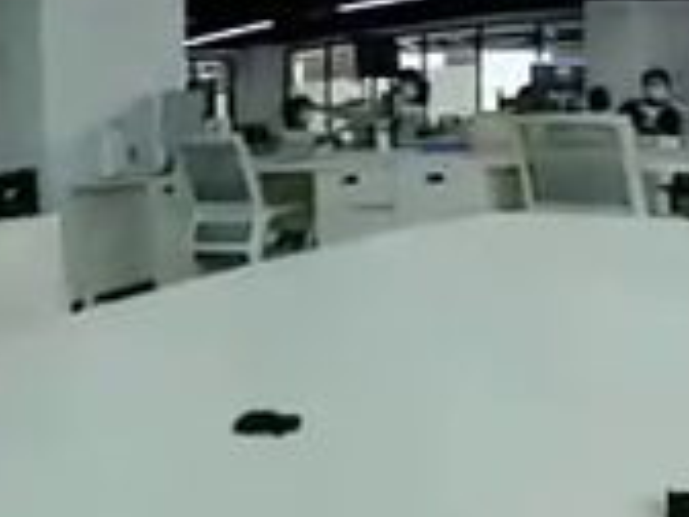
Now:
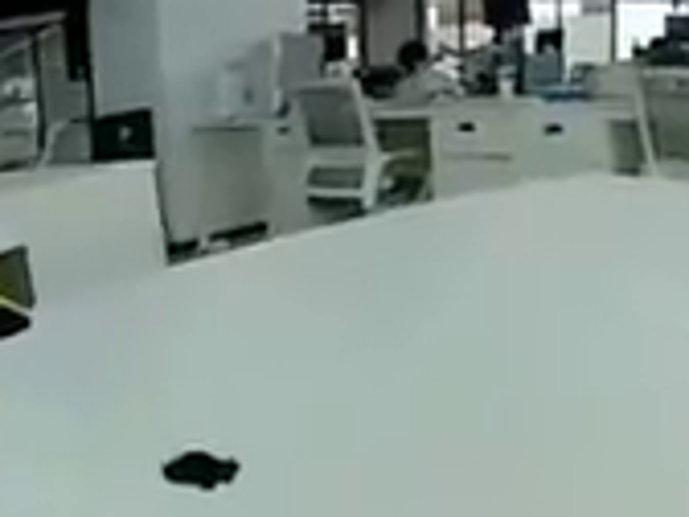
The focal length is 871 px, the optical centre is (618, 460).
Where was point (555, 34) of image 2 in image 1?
[421, 87]
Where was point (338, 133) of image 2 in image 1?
[223, 189]
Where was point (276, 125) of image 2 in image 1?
[161, 182]
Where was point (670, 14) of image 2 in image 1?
[535, 63]
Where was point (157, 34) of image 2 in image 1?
[41, 93]
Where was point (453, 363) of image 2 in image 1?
[443, 349]
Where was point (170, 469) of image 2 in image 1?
[234, 427]
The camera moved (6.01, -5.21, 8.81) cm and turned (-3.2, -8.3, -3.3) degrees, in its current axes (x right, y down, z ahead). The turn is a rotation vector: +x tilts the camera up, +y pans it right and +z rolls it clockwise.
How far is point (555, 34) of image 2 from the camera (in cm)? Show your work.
In image 1: (421, 87)
Lens distortion: too large to triangulate
Depth: about 482.6 cm
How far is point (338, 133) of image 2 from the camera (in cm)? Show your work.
In image 1: (223, 189)
Lens distortion: too large to triangulate
Depth: about 327.6 cm
